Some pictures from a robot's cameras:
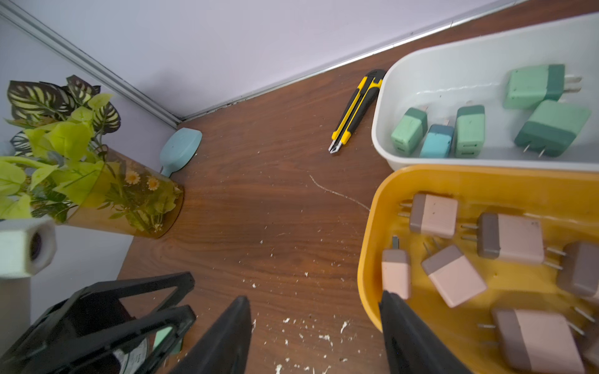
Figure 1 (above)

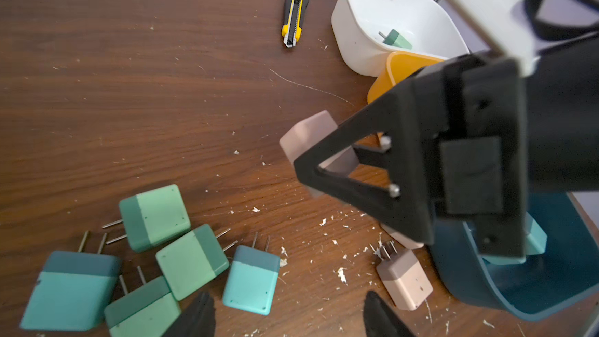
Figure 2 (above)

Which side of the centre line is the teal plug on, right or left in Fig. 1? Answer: right
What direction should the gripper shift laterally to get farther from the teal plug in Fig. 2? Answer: right
